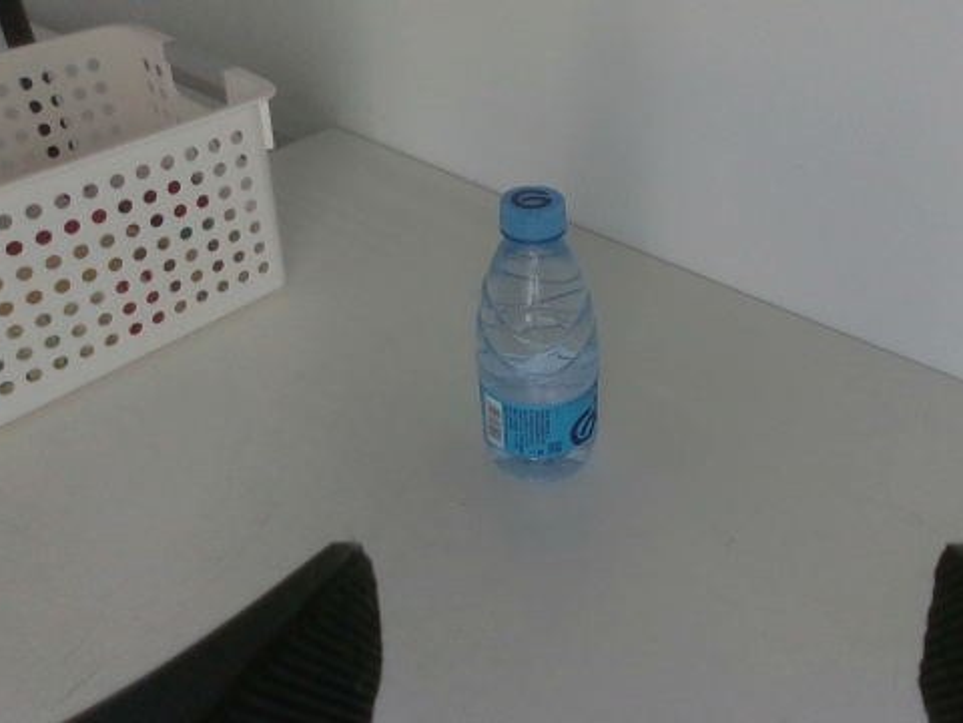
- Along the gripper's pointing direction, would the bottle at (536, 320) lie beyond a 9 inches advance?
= yes
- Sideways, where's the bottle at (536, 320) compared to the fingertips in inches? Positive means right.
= -1.6
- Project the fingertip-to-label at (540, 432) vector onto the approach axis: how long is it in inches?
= 13.0
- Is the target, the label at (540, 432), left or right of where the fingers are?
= left
